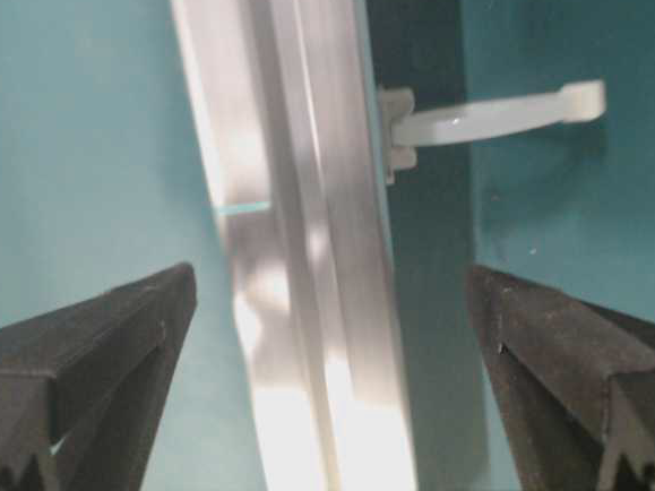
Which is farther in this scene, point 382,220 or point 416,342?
point 416,342

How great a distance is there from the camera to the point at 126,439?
4.71 inches

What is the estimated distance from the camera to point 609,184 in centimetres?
17.3

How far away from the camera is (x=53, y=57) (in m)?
0.17

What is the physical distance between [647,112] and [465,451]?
0.10m

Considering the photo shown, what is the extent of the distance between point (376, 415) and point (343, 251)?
3.4 cm

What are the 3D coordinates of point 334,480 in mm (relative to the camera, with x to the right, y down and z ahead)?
(1, 46, 145)

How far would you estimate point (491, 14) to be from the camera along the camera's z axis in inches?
6.31

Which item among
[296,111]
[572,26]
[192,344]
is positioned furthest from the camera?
[192,344]

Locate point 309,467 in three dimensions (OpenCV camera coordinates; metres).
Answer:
(-0.004, 0.043, 0.142)

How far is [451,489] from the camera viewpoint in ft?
0.68

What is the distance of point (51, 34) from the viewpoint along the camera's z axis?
0.552ft

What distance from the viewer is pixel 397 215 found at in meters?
0.18

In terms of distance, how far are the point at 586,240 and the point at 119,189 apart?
0.12 meters

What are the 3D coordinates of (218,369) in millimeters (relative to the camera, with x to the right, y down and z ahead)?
(-29, 33, 198)

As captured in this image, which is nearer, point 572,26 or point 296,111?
point 296,111

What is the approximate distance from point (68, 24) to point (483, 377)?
0.13m

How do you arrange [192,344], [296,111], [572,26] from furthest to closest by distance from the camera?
[192,344] > [572,26] > [296,111]

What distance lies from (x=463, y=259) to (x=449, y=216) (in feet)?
0.04

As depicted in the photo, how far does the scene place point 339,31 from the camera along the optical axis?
115mm

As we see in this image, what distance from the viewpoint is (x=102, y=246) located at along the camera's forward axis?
0.614ft

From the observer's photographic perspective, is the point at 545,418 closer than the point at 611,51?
Yes
